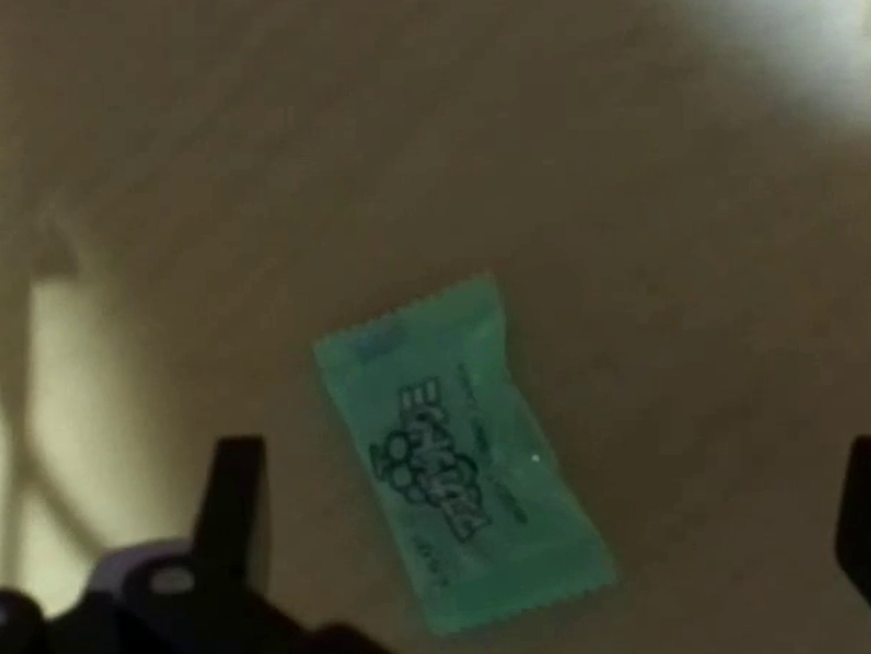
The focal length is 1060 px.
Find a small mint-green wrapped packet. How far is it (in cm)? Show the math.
Position in the image: (468, 468)
Opposite edges: (398, 309), (525, 610)
Apparent span = √((525 − 398)² + (610 − 309)²) = 327 px
Real span ≈ 5.9 cm
Distance = focal length × real span / apparent span = 1060 × 5.9 / 327 = 19.1 cm
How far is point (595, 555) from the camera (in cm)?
18.6
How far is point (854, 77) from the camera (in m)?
0.17
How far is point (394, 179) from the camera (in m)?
0.20
